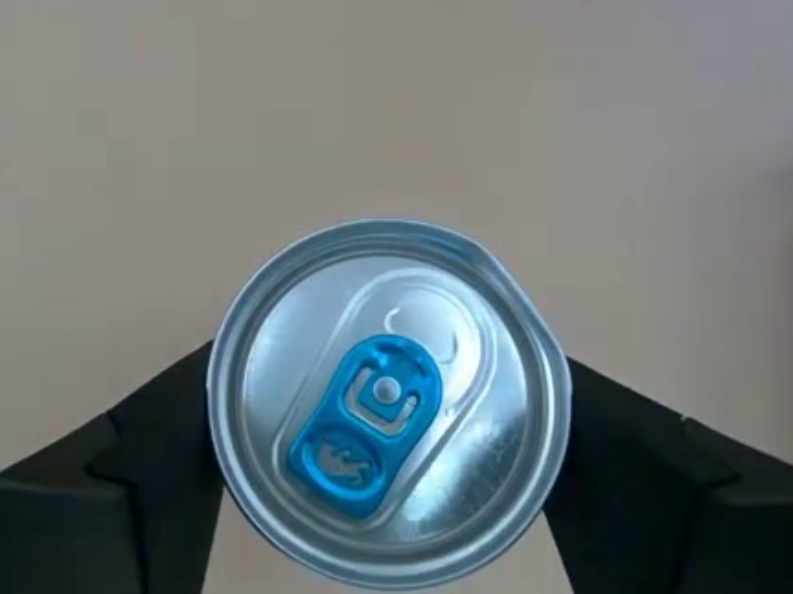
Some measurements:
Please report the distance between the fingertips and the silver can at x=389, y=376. 2.7 centimeters.
